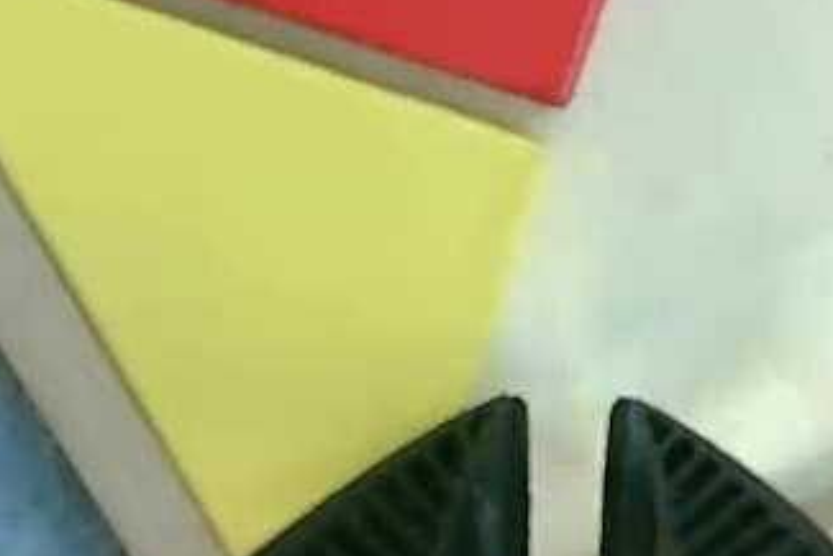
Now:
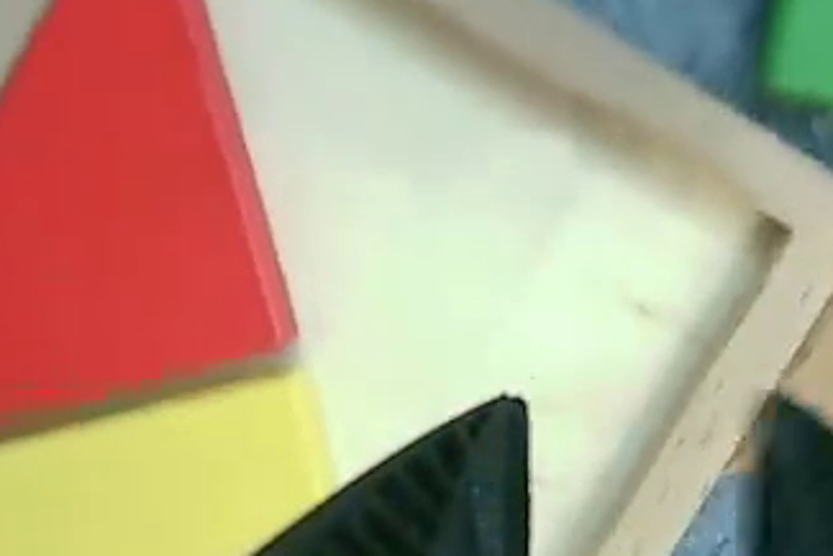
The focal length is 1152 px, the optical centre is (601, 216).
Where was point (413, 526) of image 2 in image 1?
on the gripper
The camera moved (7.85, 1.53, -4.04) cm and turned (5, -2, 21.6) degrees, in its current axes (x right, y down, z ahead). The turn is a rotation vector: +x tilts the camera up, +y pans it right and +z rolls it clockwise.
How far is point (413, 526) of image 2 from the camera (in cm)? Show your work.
In image 1: it moves with the camera, so can't triangulate
Depth by eye ≈ 10.2 cm
